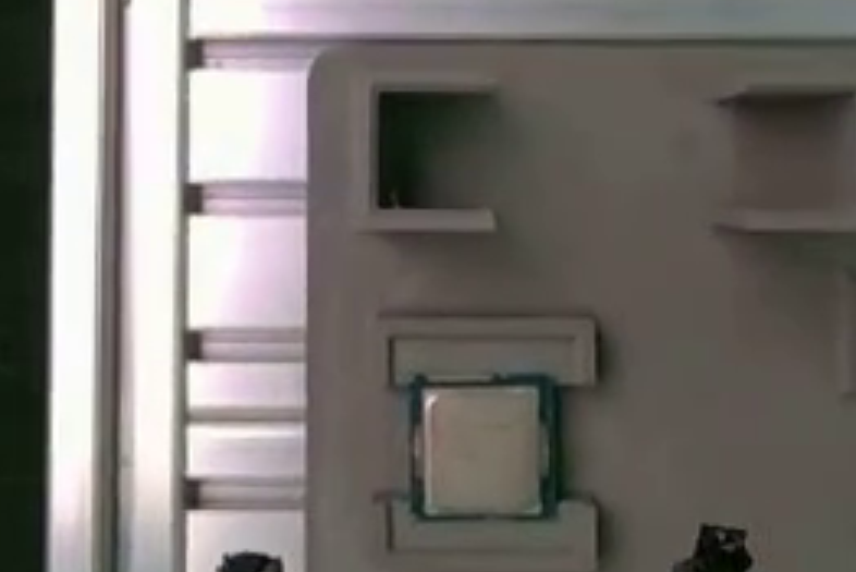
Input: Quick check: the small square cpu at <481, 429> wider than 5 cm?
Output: no
